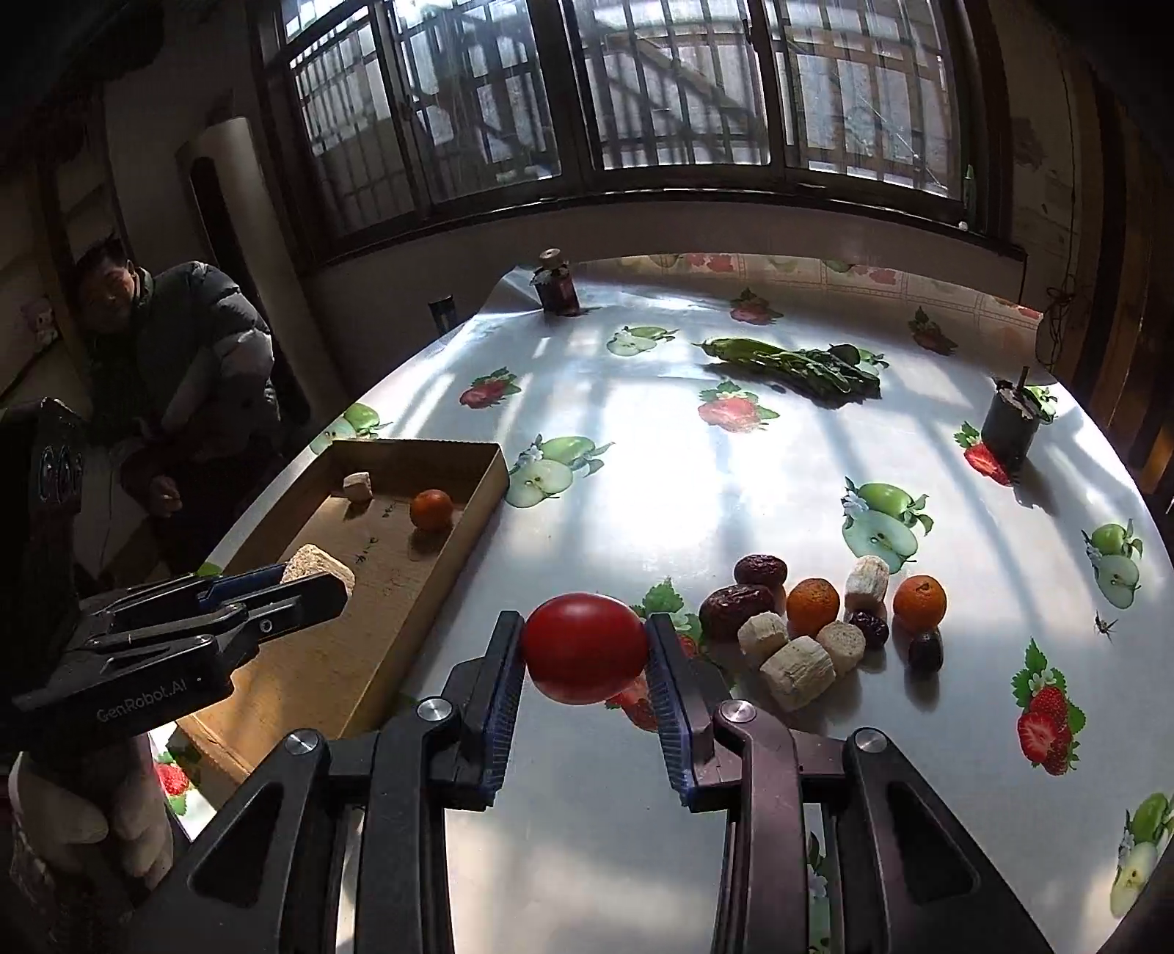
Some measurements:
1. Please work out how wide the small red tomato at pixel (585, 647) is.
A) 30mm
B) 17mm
A
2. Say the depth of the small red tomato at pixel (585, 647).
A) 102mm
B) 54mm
A
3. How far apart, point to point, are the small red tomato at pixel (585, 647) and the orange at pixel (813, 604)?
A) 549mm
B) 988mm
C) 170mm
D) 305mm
C
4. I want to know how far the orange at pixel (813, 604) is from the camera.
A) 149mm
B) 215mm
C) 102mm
B
